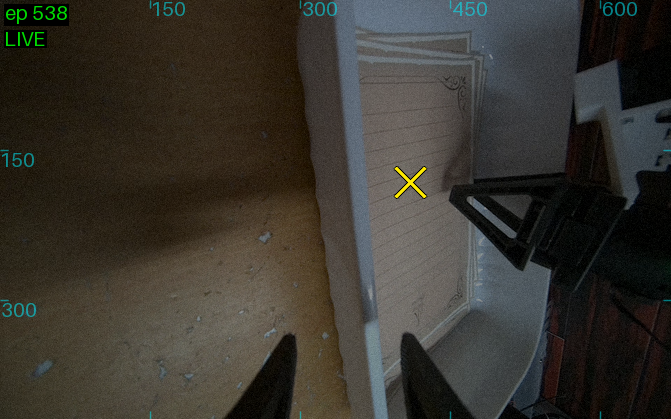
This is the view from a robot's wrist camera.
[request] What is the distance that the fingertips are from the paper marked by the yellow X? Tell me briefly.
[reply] Approximately 14.0 cm.
